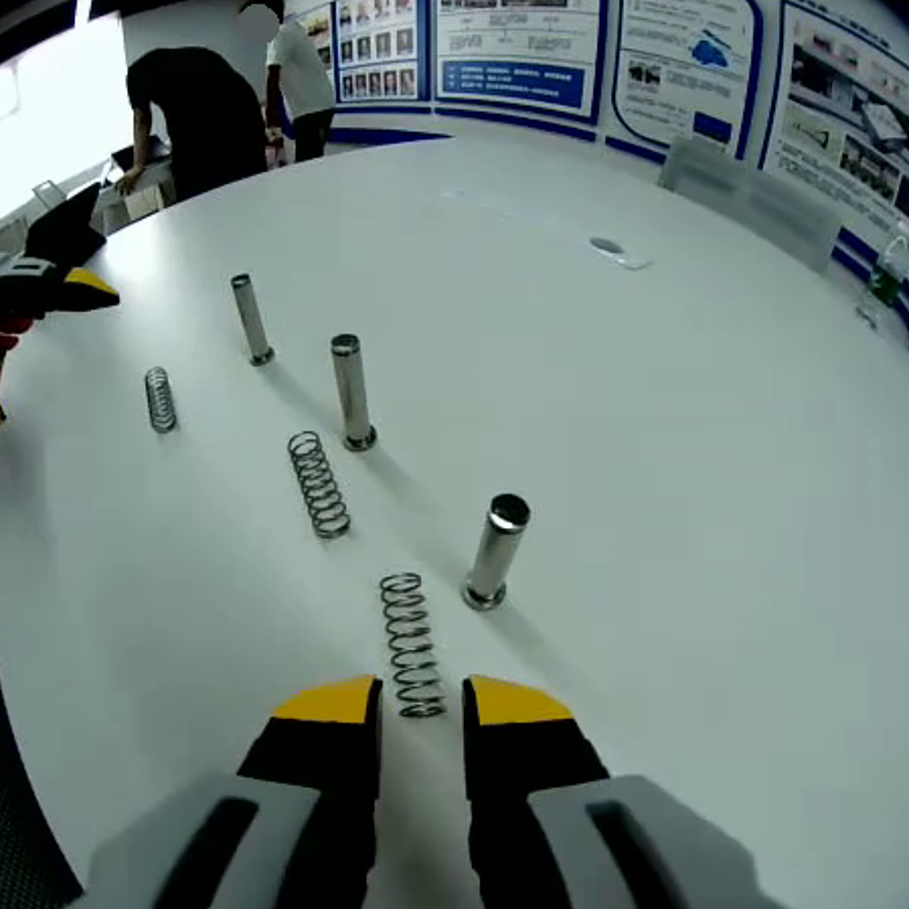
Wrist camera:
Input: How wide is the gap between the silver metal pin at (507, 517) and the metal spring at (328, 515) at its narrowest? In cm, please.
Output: 5 cm
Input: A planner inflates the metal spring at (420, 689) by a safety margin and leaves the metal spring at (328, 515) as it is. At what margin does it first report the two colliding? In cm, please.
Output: 3 cm
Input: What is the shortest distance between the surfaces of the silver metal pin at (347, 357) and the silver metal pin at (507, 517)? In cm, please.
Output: 8 cm
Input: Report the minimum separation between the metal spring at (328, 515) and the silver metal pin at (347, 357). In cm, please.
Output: 1 cm
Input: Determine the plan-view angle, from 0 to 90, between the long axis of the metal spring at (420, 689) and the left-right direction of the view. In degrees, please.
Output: 77 degrees
